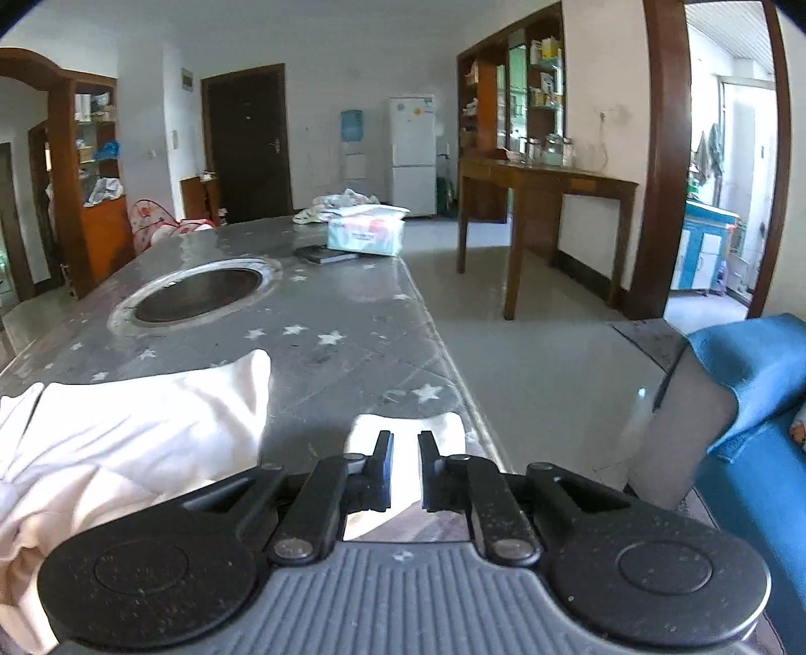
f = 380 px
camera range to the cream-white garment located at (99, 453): 9.0 in
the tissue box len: 5.1 in
